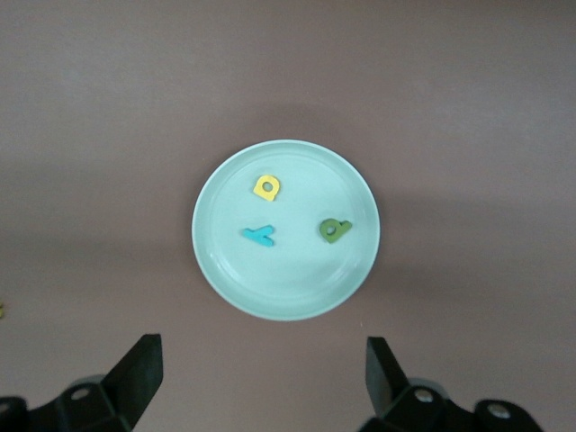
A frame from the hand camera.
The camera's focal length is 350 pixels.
Q: Check whether the distance from the camera to the surface at column 140, row 13 is below 0.61 metres.
A: yes
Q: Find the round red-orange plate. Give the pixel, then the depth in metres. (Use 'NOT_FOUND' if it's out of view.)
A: NOT_FOUND
Q: Taking depth into account, what's the distance between the surface at column 405, row 385 and the surface at column 385, row 369?
A: 0.009 metres
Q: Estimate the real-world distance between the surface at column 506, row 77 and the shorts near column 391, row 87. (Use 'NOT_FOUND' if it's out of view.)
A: NOT_FOUND
